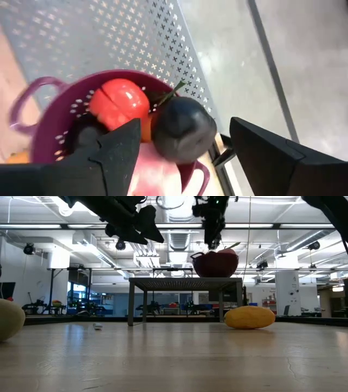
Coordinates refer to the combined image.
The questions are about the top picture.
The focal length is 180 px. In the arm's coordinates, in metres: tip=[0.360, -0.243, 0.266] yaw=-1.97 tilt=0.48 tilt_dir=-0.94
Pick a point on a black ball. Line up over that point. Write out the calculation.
Black ball: at (182, 130)
Where the gripper would land: (177, 122)
Error right in the picture ≈ 0.003 m
Error up in the picture ≈ -0.005 m
Picture right, in the arm's axes = (cos(yaw), sin(yaw)) = (cos(-1.97), sin(-1.97)) = (-0.389, -0.921)
Picture up, in the arm's axes = (-sin(yaw), cos(yaw)) = (0.921, -0.389)
Move = error right * picture right + error up * picture up = 0.003 * (-0.389, -0.921) + (-0.005) * (0.921, -0.389) = (-0.006, -0.001) m
Goal = tip + move = (0.360, -0.243) + (-0.006, -0.001) = (0.354, -0.244) m
Length of the move = sqrt((-0.006)^2 + (-0.001)^2) = 0.006 m
Lined up before the move (within 0.02 m)? 0.006 < 0.02, so yes
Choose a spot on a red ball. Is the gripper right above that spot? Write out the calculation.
Red ball: at (117, 103)
Where the gripper would land: (177, 122)
Error right in the picture ≈ -0.046 m
Error up in the picture ≈ 0.015 m
Picture right, in the arm's axes = (cos(yaw), sin(yaw)) = (cos(-1.97), sin(-1.97)) = (-0.389, -0.921)
Picture up, in the arm's axes = (-sin(yaw), cos(yaw)) = (0.921, -0.389)
Move = error right * picture right + error up * picture up = -0.046 * (-0.389, -0.921) + 0.015 * (0.921, -0.389) = (0.032, 0.037) m
Goal = tip + move = (0.360, -0.243) + (0.032, 0.037) = (0.392, -0.206) m
Length of the move = sqrt(0.032^2 + 0.037^2) = 0.049 m
Lined up (within 0.02 m)? 0.049 >= 0.02, so no
